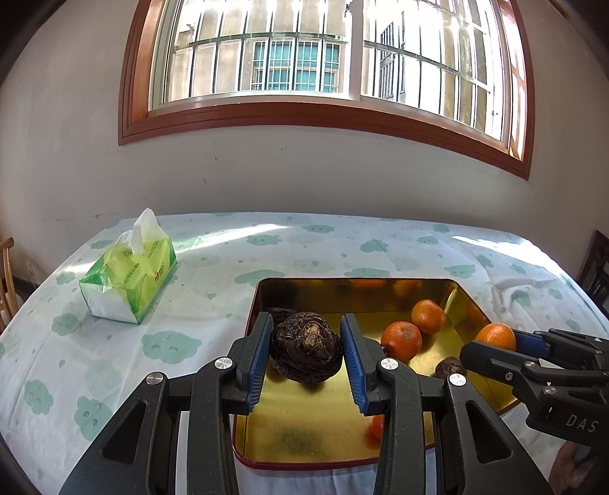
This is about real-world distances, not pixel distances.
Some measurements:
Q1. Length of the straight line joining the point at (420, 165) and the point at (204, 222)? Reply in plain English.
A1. I get 61.8 cm.

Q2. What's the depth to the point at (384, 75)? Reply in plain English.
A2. Roughly 65.0 cm.

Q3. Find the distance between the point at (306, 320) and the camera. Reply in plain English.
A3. Approximately 11.1 cm.

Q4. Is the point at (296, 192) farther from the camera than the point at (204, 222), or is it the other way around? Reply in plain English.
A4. The point at (296, 192) is the farther one.

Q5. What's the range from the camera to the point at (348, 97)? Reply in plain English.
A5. That's 60.0 cm.

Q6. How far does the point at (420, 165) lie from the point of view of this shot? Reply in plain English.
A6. Somewhere near 60.9 cm.

